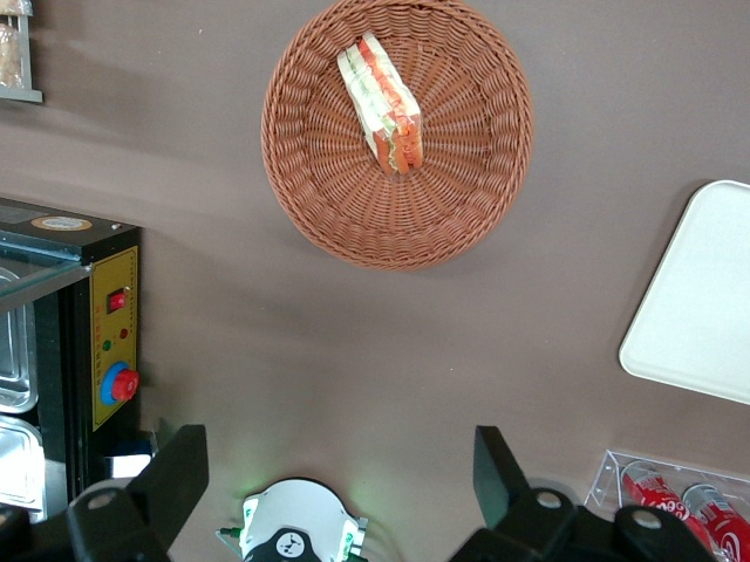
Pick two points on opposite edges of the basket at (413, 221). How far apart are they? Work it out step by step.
Physical span: about 29.2 cm
Opposite edges: (261, 135), (531, 135)
Apparent span = 531 - 261 = 270 px
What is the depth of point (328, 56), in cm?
50.1
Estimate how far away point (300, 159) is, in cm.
54.2
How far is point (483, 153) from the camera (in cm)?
53.3
